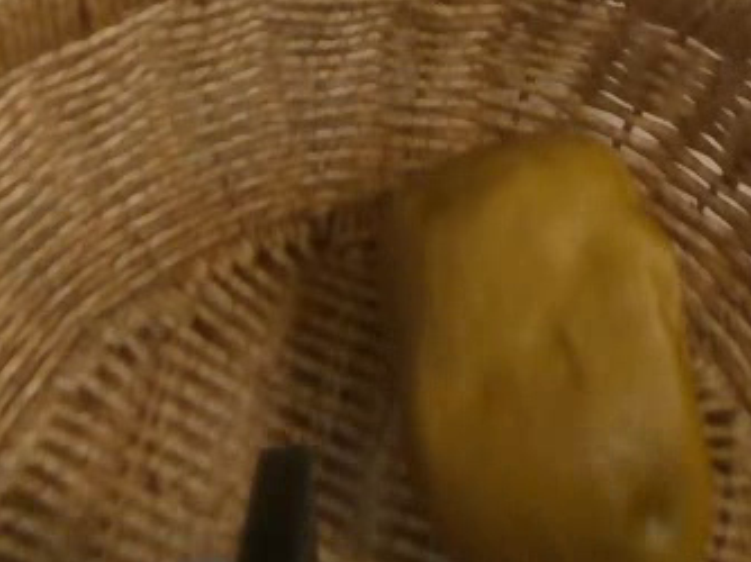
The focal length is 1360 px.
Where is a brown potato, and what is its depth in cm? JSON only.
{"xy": [549, 369], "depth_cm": 25.2}
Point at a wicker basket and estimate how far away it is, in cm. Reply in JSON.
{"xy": [46, 293], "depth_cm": 27.4}
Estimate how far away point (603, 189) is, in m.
0.270
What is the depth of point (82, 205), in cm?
27.4
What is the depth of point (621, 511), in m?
0.246
